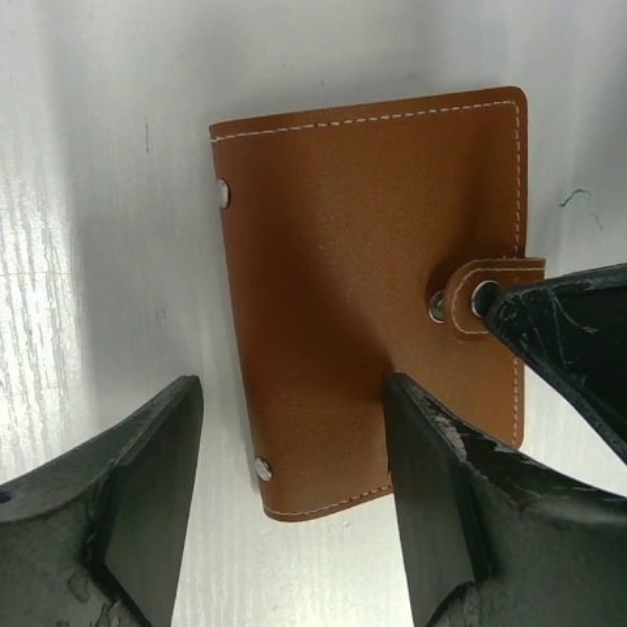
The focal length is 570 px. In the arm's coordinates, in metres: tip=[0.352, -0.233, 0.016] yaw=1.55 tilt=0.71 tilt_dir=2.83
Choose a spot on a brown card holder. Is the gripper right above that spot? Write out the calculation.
Brown card holder: pixel (376, 188)
Going straight down, the gripper lands at: (291, 385)
Gap right in the image ~ 0.020 m
Gap up in the image ~ 0.051 m
Image right, in the arm's axes = (cos(yaw), sin(yaw)) = (cos(1.55), sin(1.55)) = (0.021, 1.000)
Image up, in the arm's axes = (-sin(yaw), cos(yaw)) = (-1.000, 0.021)
Move = gap right * image right + gap up * image up = 0.020 * (0.021, 1.000) + 0.051 * (-1.000, 0.021) = (-0.051, 0.021) m
New position = tip + move = (0.352, -0.233) + (-0.051, 0.021) = (0.301, -0.212) m
Length of the move = sqrt((-0.051)**2 + 0.021**2) = 0.055 m
Lined up (within 0.02 m)? 0.055 >= 0.02, so no
